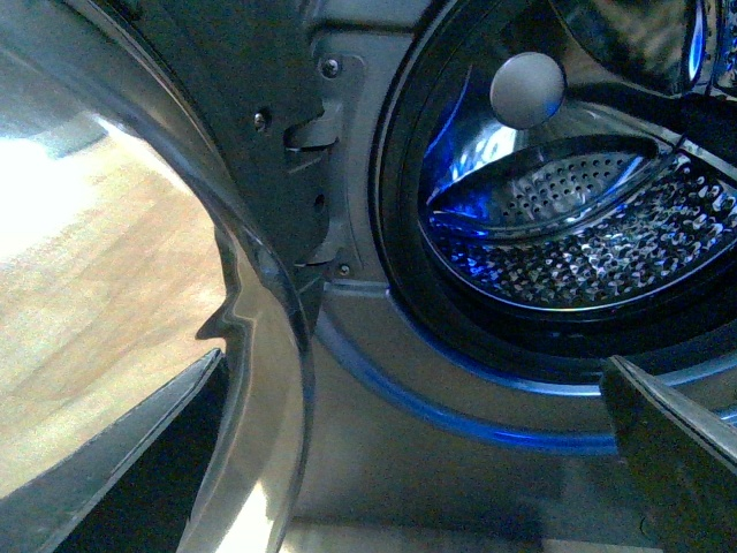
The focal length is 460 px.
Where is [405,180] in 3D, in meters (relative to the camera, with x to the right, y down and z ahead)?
(0.026, -0.070, 0.313)

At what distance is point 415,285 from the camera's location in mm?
368

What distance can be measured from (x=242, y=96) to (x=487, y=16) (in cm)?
15.4

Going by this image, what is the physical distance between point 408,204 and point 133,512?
0.918 feet

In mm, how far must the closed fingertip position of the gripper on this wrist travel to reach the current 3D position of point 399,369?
312

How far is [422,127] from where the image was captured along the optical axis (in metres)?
0.292

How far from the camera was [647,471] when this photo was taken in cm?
8.4

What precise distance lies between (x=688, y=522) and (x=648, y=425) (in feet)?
0.052

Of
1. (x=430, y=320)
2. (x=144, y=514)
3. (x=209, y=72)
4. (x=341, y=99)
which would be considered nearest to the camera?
(x=144, y=514)

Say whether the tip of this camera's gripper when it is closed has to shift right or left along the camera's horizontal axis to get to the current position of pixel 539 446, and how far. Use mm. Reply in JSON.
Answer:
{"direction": "right", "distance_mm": 147}

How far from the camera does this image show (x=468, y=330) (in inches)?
15.76

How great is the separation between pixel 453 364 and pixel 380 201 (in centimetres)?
16.8

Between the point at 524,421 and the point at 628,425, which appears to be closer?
the point at 628,425

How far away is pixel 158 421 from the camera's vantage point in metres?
0.074

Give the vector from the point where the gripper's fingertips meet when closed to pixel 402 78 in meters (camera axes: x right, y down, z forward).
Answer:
(0.010, -0.140, 0.171)

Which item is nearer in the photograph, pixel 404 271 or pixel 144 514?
pixel 144 514

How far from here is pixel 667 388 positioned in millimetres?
85

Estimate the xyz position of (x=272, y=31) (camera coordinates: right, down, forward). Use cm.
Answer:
(-4.3, -11.2, 20.2)

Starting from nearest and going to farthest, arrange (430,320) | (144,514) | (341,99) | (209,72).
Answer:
(144,514) → (209,72) → (341,99) → (430,320)

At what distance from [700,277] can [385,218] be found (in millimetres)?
334

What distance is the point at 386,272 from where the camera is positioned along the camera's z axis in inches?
14.30

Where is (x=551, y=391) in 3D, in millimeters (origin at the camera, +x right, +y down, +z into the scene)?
(166, 98, 417)

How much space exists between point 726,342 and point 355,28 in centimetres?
40.9

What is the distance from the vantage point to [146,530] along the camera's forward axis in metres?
0.072

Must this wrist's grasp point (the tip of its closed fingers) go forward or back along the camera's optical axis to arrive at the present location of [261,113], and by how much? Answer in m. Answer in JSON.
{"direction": "forward", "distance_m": 0.109}

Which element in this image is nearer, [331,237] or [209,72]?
[209,72]

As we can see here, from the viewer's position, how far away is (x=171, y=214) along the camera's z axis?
0.570 ft
